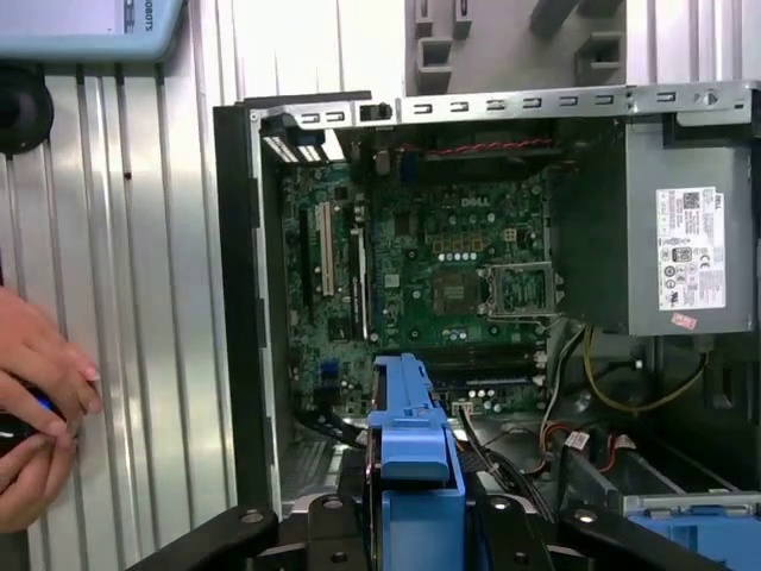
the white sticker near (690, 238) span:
78 millimetres.
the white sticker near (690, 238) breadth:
43 millimetres.
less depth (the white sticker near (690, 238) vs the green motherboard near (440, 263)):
The white sticker.
